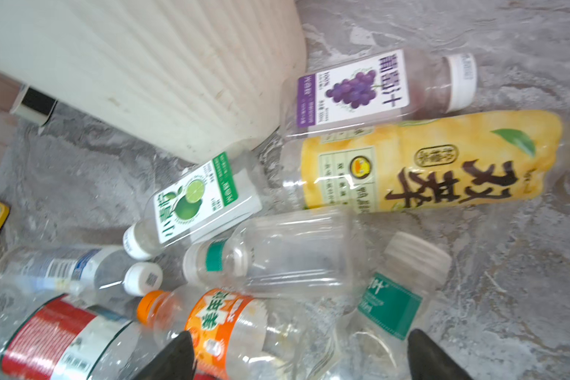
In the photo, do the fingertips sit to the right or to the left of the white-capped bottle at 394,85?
left
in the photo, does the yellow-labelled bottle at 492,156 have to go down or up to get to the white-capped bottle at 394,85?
up
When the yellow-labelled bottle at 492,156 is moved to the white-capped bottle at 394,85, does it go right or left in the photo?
left
